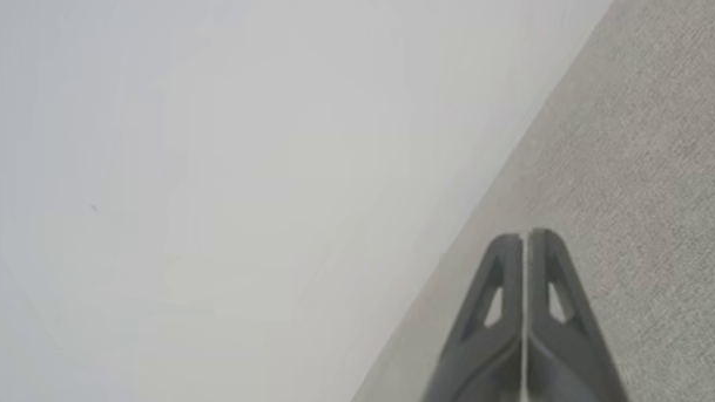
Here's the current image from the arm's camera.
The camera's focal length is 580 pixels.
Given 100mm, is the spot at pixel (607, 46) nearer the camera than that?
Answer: No.
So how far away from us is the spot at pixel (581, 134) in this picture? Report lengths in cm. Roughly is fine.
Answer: Estimated at 31cm.
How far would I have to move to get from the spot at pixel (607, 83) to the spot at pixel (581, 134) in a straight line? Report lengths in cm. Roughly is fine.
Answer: That's roughly 3cm.
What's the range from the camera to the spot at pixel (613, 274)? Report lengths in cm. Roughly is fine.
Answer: The camera is 23cm from the spot at pixel (613, 274).
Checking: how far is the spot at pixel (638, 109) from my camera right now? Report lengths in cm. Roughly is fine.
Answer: Somewhere near 26cm.
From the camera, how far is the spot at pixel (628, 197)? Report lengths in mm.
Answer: About 240mm from the camera.
